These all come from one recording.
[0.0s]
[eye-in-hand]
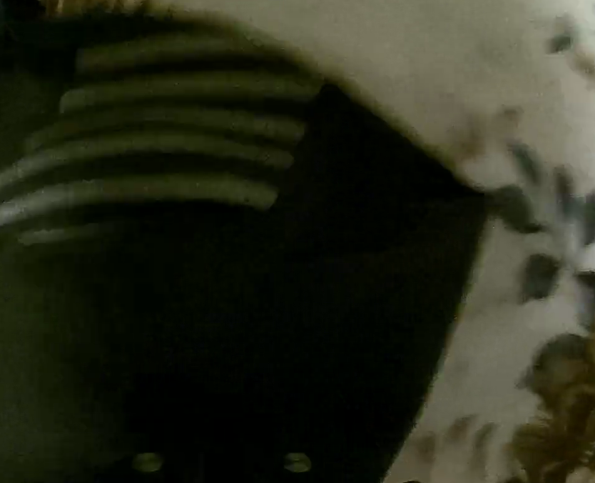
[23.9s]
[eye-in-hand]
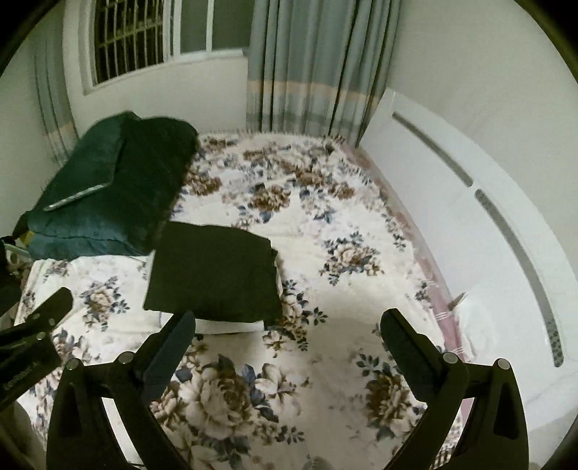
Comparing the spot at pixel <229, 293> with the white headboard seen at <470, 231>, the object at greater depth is the white headboard seen at <470, 231>.
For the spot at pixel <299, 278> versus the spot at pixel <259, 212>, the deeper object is the spot at pixel <259, 212>.
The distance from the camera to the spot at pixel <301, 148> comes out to 112 cm.
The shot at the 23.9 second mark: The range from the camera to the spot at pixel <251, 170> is 93 cm.
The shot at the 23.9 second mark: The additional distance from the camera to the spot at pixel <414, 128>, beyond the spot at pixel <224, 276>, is 38 cm.
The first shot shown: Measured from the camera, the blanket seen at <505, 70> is 14 cm away.
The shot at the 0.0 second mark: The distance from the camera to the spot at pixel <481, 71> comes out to 14 cm.
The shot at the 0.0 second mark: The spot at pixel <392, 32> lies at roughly 14 cm from the camera.
